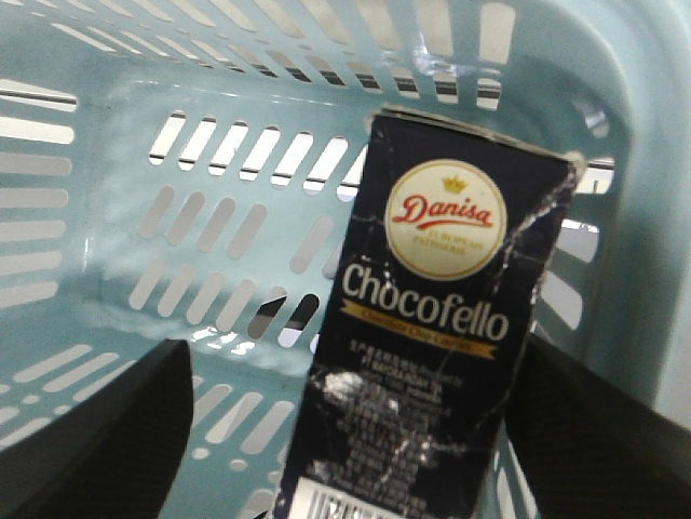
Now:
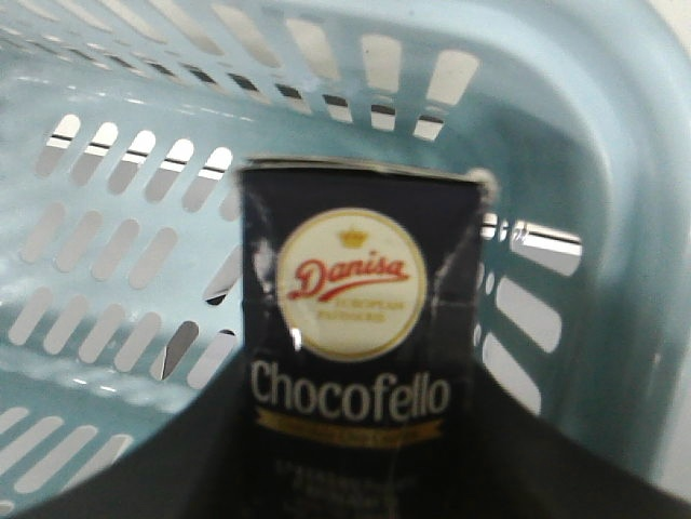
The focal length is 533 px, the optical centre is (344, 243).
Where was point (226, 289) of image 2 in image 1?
[309, 259]
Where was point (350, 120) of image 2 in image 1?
[416, 95]
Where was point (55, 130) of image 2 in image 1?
[165, 124]
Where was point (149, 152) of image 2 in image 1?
[242, 139]
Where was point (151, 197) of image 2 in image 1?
[245, 178]
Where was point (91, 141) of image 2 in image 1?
[194, 131]
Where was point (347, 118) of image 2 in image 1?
[413, 94]
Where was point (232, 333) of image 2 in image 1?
[316, 296]
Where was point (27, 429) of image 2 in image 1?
hidden
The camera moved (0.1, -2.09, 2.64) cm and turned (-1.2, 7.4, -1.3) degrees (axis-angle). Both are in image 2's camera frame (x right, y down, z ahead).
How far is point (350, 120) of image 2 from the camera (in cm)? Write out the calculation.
In image 1: (416, 95)
Lens distortion: small
With the camera's turn undone = (416, 95) rotated by (1.2, -7.4, 1.3) degrees = (350, 85)
Parallax in y = 85 - 120 = -35 px
Pixels from centre = 85 - 243 = -158 px
Depth = (focal length * move down - pixels from centre * move ahead) / parallax = (533 * (-2.09) - (-158) * 2.64) / (-35) = (-1113.97 - (-417.12)) / (-35) = -696.85 / (-35) = 19.9 cm
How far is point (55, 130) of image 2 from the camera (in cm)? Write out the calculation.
In image 1: (165, 124)
Lens distortion: small
With the camera's turn undone = (165, 124) rotated by (1.2, -7.4, 1.3) degrees = (86, 100)
Parallax in x = 86 - 55 = 31 px
Pixels from centre = 86 - 344 = -258 px
Depth = (focal length * move right - pixels from centre * move ahead) / parallax = (533 * 0.1 - (-258) * 2.64) / 31 = (53.3 - (-681.12)) / 31 = 734.42 / 31 = 23.7 cm
